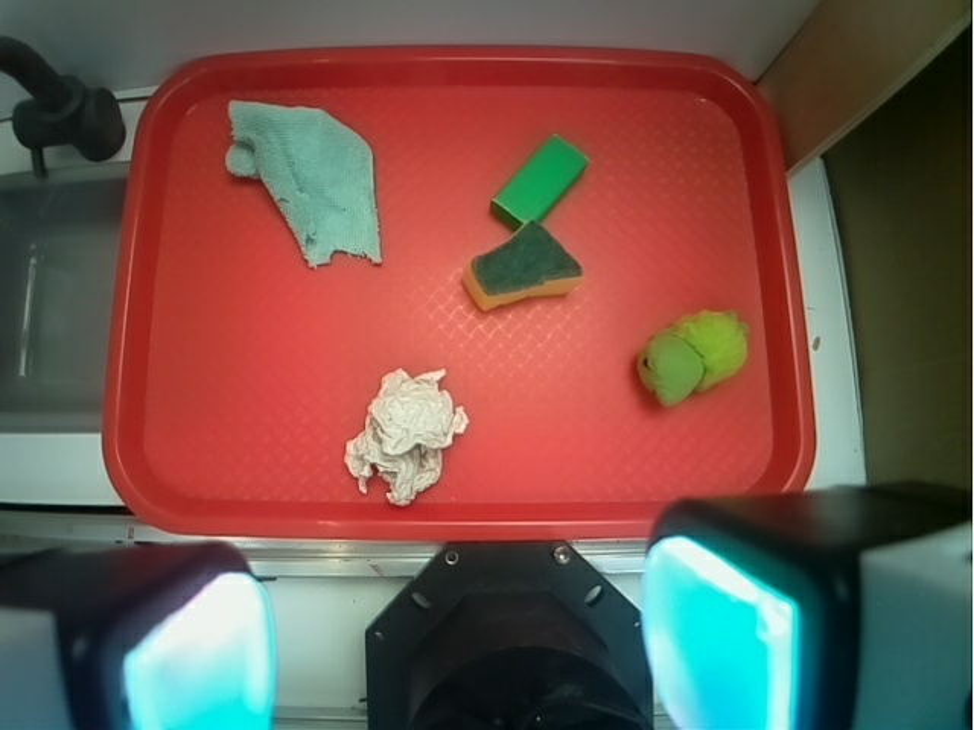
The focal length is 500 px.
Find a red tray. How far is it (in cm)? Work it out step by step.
Position in the image: (169, 288)
Opposite edges: (116, 294), (798, 294)
Size in pixels = 798 - 116 = 682 px
Physical size ~ 41.3 cm
Distance = focal length * physical size / size in pixels = 500 * 41.3 / 682 = 30.3 cm
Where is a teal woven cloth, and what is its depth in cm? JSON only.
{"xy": [312, 175], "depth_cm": 30.5}
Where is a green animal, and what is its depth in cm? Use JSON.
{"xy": [694, 355], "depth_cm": 28.2}
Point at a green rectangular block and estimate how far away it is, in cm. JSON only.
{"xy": [542, 178], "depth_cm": 30.7}
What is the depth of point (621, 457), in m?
0.298
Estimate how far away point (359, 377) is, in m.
0.296
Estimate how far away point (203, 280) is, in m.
0.300
